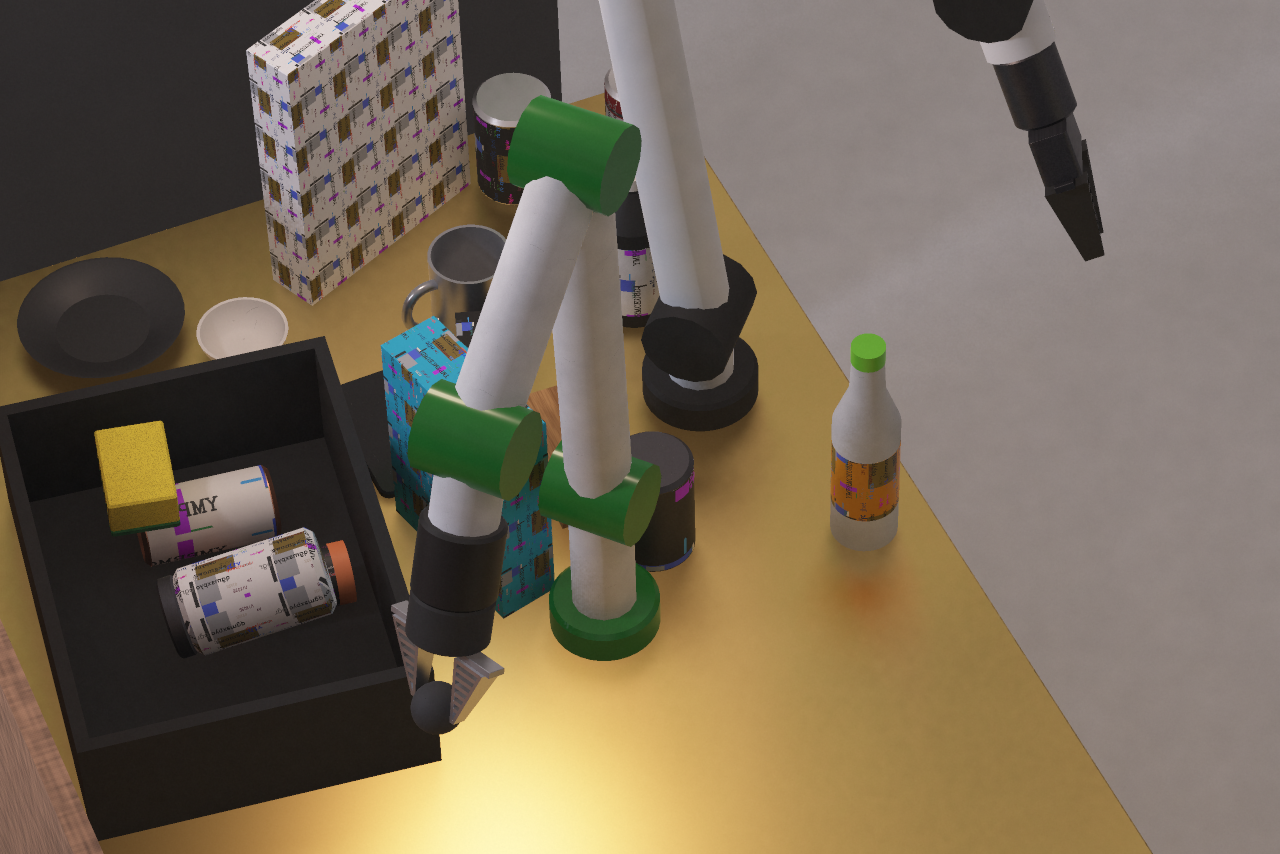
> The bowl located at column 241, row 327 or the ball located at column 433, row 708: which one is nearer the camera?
Pretty sure it's the ball.
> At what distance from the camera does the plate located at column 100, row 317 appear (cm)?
I'd estimate 407 centimeters.
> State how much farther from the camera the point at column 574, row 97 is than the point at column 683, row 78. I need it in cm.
About 176 centimeters.
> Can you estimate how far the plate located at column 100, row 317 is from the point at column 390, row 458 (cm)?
roughly 33 centimeters
